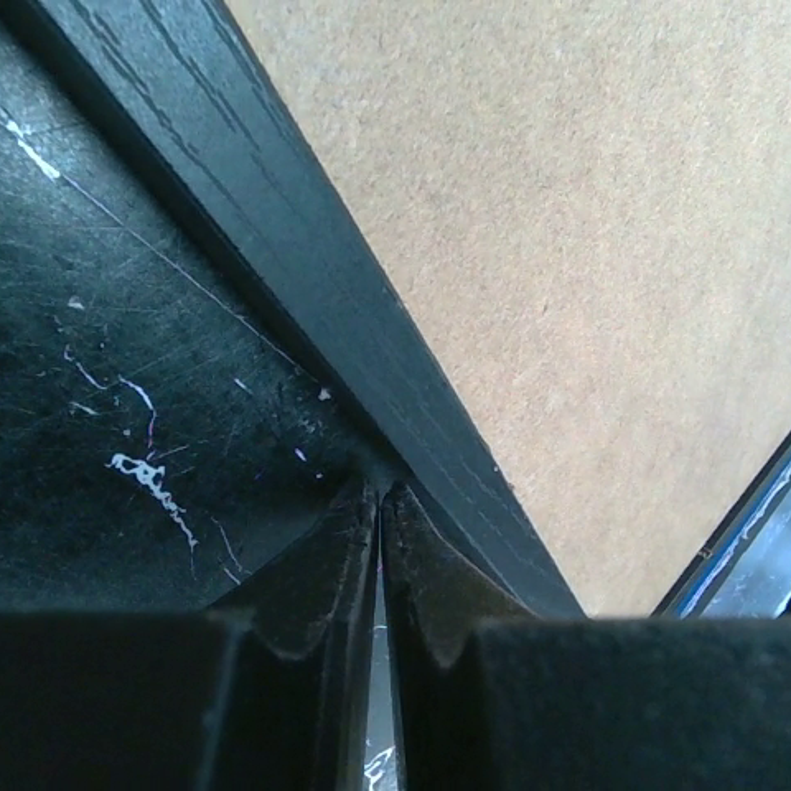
[request] Does the ray from the fingers go within 30 millimeters of the brown backing board at column 650, row 182? Answer yes or no.
[reply] No.
[request] Depth to the brown backing board at column 650, row 182, please. A rough figure will do. Use a full sentence.
[reply] The range from the camera to the brown backing board at column 650, row 182 is 147 millimeters.
